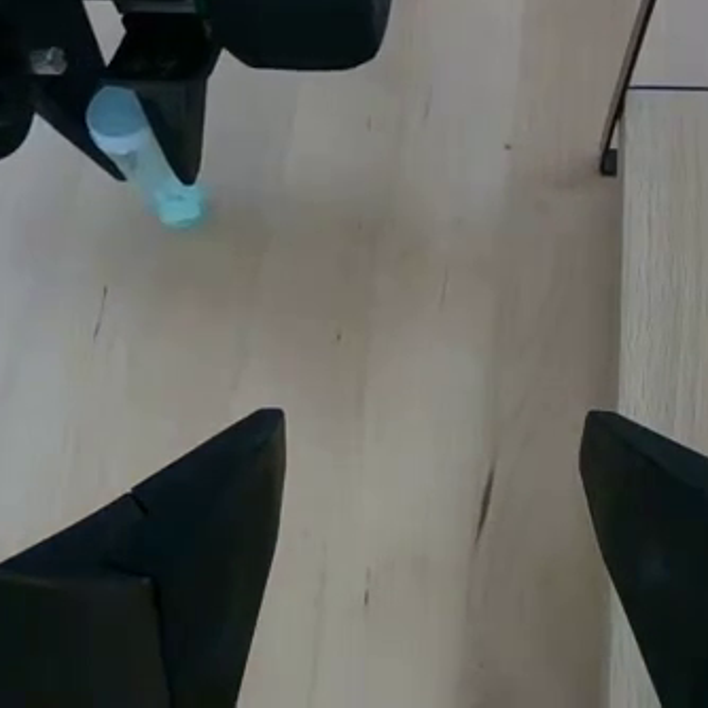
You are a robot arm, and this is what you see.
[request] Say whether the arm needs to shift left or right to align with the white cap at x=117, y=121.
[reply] Left
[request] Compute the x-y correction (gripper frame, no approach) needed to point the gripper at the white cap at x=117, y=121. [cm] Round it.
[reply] 10 centimetres to the left, 4 centimetres up
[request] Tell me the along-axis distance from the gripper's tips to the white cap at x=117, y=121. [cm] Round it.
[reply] 14 centimetres
